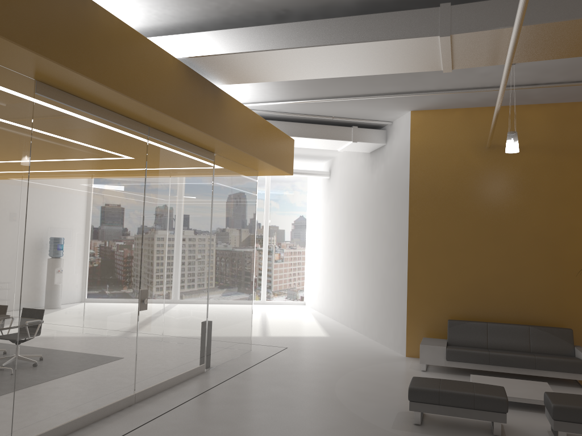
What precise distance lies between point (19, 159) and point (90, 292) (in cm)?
155

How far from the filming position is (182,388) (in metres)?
6.57

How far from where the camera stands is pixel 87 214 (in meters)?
5.10

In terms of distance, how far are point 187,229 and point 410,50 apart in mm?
3695

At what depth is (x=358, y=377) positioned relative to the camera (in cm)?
748

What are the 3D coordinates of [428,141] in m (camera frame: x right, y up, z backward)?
(2.51, 1.40, -9.20)

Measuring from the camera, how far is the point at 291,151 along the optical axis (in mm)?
9590

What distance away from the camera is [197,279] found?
726 centimetres

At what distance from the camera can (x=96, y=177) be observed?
523 cm

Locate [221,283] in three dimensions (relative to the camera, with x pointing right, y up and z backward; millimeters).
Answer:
(-1093, -1039, -7976)

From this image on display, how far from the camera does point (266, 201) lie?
55.3ft

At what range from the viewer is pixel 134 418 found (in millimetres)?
5381

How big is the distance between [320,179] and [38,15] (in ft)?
40.1

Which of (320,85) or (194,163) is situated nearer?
(194,163)

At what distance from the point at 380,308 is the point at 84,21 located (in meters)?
7.87

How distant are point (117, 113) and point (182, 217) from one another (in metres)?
1.79

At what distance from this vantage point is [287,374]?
7.47m

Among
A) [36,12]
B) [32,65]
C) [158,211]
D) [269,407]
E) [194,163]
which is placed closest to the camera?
[36,12]

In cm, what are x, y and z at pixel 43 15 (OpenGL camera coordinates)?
(-192, 157, -390)

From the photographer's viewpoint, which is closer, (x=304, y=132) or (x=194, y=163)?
(x=194, y=163)

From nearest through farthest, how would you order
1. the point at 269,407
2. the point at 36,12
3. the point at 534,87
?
the point at 36,12, the point at 269,407, the point at 534,87

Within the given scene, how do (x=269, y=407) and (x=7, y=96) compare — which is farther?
(x=269, y=407)

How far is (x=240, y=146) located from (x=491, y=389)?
455cm
